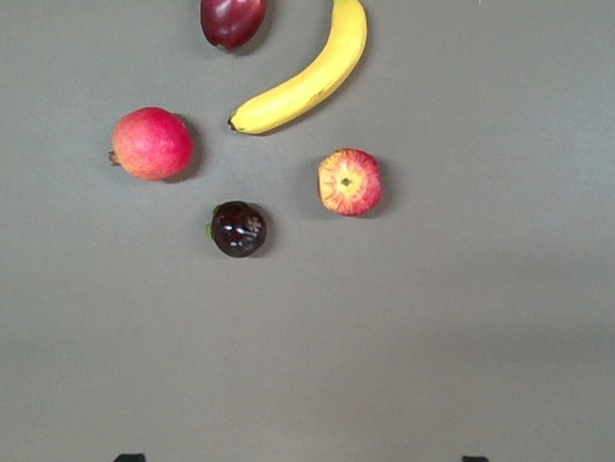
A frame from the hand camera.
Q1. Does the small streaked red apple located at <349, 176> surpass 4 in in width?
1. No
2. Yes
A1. 1

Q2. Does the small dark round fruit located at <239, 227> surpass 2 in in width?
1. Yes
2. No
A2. 1

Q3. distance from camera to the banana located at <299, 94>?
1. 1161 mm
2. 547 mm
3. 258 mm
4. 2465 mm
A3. 2

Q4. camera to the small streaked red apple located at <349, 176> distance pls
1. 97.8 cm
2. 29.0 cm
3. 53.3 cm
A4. 3

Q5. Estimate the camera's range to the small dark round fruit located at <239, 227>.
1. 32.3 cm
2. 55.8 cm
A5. 2

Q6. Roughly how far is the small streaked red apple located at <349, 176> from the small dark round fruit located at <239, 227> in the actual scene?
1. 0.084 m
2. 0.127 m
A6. 2

